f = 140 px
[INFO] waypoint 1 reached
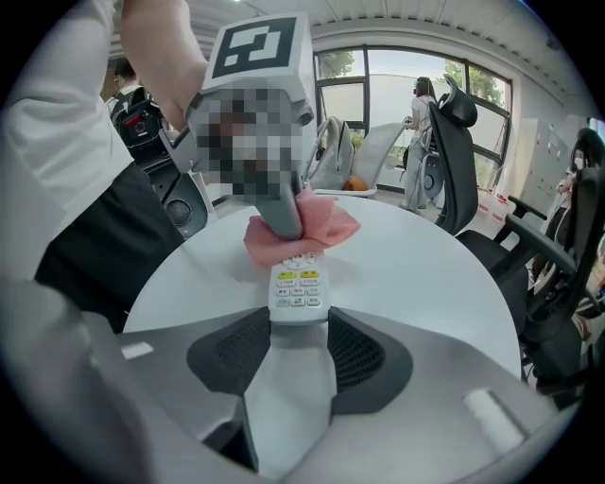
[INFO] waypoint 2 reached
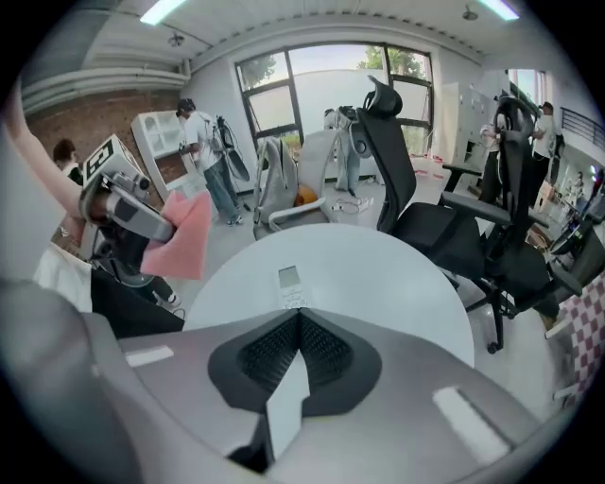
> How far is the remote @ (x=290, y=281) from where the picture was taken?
25.6 centimeters
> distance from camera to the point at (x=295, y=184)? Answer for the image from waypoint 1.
14.7 centimeters
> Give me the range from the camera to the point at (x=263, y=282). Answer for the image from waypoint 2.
26.4 centimeters
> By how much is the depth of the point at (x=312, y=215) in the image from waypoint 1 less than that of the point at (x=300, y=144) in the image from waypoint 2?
227.7 centimeters
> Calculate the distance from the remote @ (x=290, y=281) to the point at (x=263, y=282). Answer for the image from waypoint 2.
5.5 centimeters
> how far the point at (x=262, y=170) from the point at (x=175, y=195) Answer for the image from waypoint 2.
65.0 centimeters
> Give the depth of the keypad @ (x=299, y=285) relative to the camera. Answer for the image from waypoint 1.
11.7 centimeters
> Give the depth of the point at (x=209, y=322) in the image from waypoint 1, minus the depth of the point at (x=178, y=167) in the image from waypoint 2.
-170.0 centimeters
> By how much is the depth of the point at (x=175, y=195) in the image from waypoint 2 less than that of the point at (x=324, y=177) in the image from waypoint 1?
51.7 centimeters
